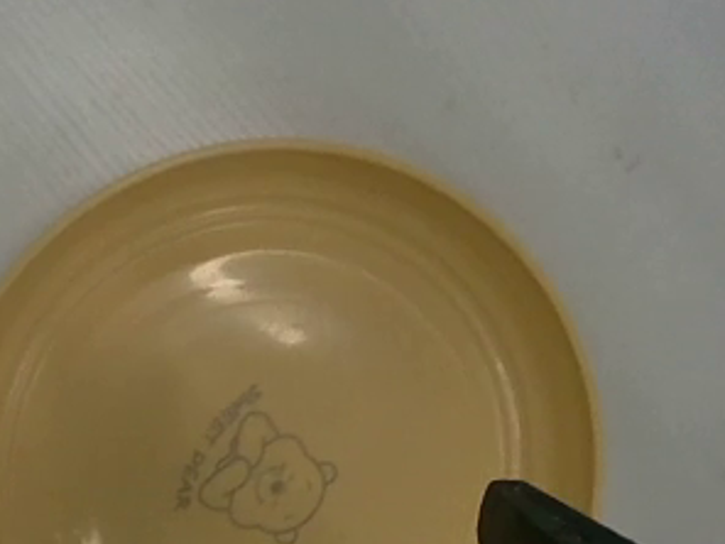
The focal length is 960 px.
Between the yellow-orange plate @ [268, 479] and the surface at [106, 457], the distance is 50 mm.
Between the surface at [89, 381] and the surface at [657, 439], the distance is 191 mm.
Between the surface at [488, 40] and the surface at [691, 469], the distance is 159 mm.
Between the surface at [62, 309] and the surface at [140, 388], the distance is 33 mm.
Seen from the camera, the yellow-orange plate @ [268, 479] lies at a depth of 289 mm.
